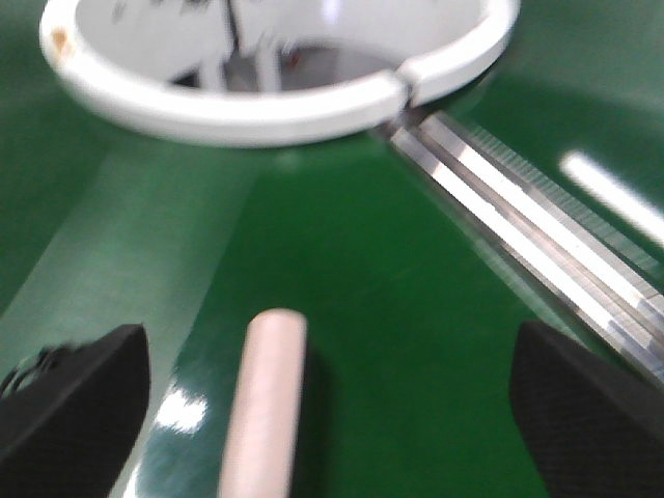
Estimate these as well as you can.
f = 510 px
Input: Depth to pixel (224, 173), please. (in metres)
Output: It's 0.520 metres away.
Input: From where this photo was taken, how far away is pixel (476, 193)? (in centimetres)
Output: About 51.4 centimetres from the camera.
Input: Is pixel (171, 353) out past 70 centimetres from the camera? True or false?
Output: False.
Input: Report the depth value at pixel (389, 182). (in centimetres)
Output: Somewhere near 51.9 centimetres.
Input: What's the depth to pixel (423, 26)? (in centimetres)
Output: About 92.2 centimetres.
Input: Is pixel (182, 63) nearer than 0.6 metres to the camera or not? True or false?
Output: False.
